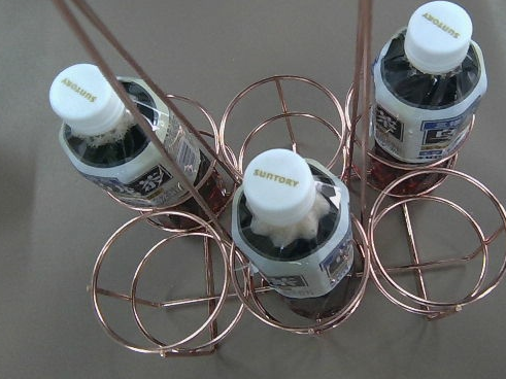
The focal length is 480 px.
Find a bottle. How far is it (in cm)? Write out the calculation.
Location: (430, 72)
Opposite edges: (375, 93), (480, 96)
Size in the image = sqrt((480 - 375)^2 + (96 - 93)^2) = 105 px
True size ≈ 5.6 cm
Distance from the camera = focal length * true size / size in the image = 480 * 5.6 / 105 = 25.6 cm
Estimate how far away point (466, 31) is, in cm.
23.0
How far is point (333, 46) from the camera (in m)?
0.488
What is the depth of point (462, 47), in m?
0.230
